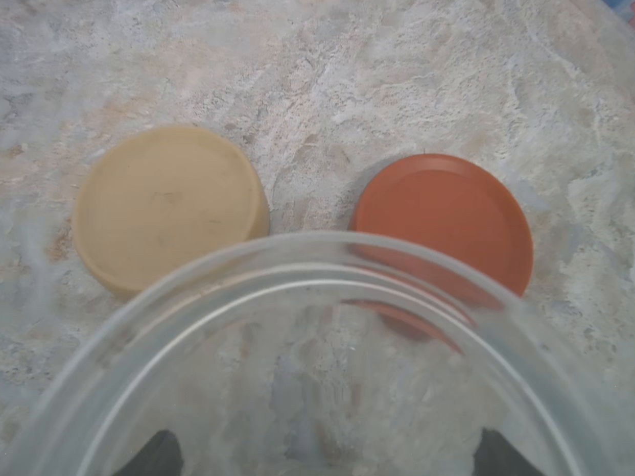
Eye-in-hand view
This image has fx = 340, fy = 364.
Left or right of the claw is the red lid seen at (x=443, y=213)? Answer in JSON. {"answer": "right"}
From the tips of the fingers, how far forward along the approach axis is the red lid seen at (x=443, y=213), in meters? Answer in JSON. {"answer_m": 0.094}
